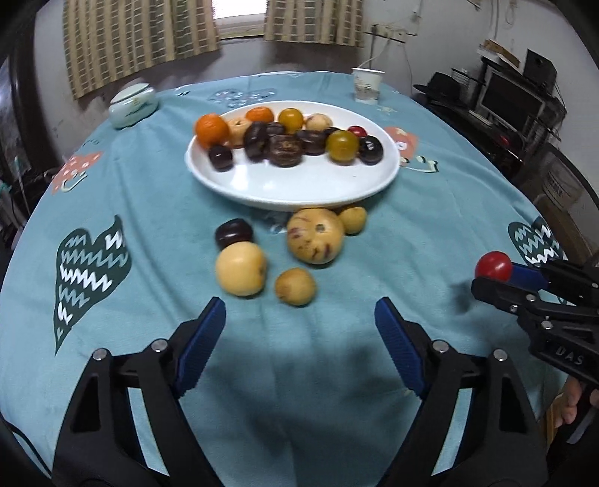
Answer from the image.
(1) Tell me which of the pale yellow fruit located at (x=240, y=268) and the point at (x=191, y=348) is more distant from the lens.
[A] the pale yellow fruit located at (x=240, y=268) [B] the point at (x=191, y=348)
Solution: [A] the pale yellow fruit located at (x=240, y=268)
(2) Estimate the distance that separates the paper cup located at (x=366, y=85) and the large pale speckled fruit located at (x=315, y=236).
[A] 204mm [B] 418mm [C] 860mm
Solution: [B] 418mm
(3) What is the Euclidean distance between the pale yellow fruit located at (x=240, y=268) and the pale green lidded jar located at (x=131, y=105)?
[A] 518mm [B] 294mm [C] 915mm [D] 1614mm
Solution: [A] 518mm
(4) Give me the depth of the paper cup located at (x=366, y=85).
[A] 867mm [B] 271mm [C] 588mm [D] 399mm
Solution: [D] 399mm
(5) depth from camera for the red fruit located at (x=493, y=265)
[A] 115mm [B] 358mm [C] 203mm
Solution: [A] 115mm
(6) How far do you reckon the teal patterned cloth located at (x=149, y=209) is from the point at (x=276, y=90)?
[A] 1709mm [B] 423mm [C] 674mm [D] 1073mm
Solution: [B] 423mm
(7) Which object, the white oval plate located at (x=292, y=187) or the large pale speckled fruit located at (x=315, y=236), has more distance to the camera?
[A] the large pale speckled fruit [B] the white oval plate
Solution: [B] the white oval plate
